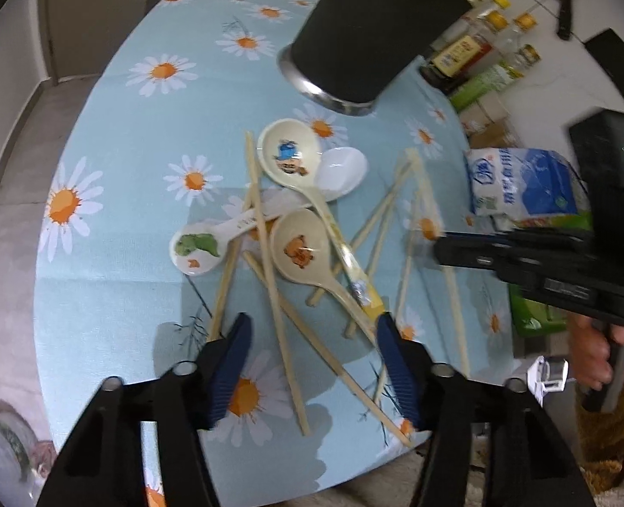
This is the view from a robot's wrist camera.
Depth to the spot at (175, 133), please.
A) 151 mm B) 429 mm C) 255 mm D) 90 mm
A) 151 mm
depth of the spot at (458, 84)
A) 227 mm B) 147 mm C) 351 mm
C) 351 mm
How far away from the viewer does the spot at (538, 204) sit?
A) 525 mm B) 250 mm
B) 250 mm
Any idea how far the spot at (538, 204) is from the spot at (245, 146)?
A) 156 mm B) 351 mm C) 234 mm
B) 351 mm
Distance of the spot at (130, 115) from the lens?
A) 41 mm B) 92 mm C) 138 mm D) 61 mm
C) 138 mm
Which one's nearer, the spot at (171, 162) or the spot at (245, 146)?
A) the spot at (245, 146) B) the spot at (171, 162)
B) the spot at (171, 162)
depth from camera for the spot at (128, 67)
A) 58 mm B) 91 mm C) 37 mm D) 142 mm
D) 142 mm
